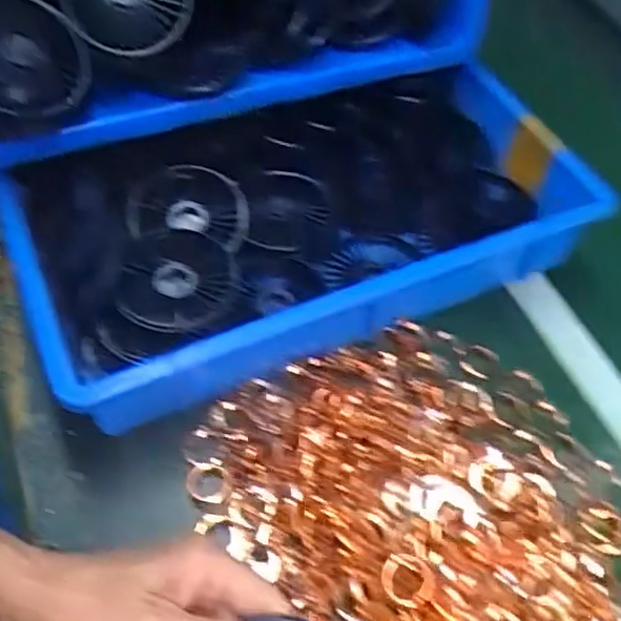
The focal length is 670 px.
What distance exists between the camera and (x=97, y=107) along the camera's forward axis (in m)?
0.484

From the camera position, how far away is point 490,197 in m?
0.603

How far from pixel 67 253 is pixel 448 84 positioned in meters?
0.361

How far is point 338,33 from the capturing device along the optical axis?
0.589 m

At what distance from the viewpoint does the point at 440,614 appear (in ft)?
1.197

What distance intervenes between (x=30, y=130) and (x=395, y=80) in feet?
0.993

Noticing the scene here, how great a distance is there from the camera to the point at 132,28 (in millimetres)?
470

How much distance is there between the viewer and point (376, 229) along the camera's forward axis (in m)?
0.573

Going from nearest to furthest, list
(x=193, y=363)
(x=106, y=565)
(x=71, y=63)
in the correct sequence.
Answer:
1. (x=106, y=565)
2. (x=193, y=363)
3. (x=71, y=63)

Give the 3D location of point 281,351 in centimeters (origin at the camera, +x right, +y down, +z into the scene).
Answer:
(-2.1, 2.9, 47.9)

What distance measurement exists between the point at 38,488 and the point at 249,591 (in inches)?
7.17

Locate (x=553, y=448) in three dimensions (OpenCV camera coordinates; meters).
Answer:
(0.173, 0.098, 0.472)

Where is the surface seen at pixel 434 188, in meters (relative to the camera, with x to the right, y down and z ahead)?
(0.115, -0.112, 0.618)

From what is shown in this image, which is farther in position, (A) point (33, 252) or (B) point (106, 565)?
(A) point (33, 252)

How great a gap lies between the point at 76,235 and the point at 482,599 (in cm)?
35.9

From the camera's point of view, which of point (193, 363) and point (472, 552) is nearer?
point (472, 552)

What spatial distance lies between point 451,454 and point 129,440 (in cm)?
22.0

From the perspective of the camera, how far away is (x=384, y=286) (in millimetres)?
466

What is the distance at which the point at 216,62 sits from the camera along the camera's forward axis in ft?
1.724

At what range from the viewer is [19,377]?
48.8cm

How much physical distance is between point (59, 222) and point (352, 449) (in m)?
0.263

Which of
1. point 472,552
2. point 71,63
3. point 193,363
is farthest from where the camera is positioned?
point 71,63
